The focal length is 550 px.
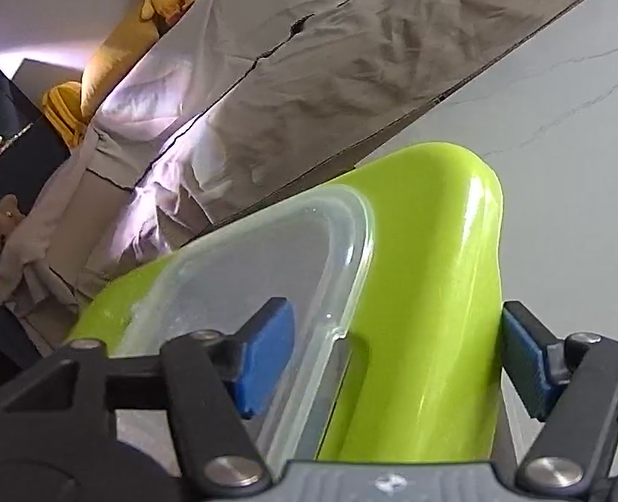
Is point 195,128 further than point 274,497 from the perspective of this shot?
Yes

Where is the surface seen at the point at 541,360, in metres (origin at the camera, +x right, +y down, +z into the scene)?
(0.044, 0.022, 0.099)

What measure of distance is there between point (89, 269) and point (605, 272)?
1.420m

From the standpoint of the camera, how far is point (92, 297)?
1.449 meters

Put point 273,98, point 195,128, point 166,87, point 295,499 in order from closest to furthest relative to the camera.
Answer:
point 295,499
point 273,98
point 195,128
point 166,87

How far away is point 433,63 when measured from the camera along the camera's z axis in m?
0.953

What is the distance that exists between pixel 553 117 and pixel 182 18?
147.3cm

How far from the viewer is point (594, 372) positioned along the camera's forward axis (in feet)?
0.264

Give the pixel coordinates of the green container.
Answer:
(451,278)

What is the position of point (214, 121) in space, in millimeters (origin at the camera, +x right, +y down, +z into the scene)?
(-242, -319, 1339)

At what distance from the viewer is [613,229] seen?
0.309 metres

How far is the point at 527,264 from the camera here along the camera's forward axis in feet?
1.157

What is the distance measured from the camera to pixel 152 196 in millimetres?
1359

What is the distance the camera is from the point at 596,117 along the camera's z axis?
0.388m

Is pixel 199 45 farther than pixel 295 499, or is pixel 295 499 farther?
pixel 199 45

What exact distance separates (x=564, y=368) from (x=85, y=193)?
5.776 feet

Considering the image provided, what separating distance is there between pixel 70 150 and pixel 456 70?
1.599 metres

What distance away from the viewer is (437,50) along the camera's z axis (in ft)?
3.075
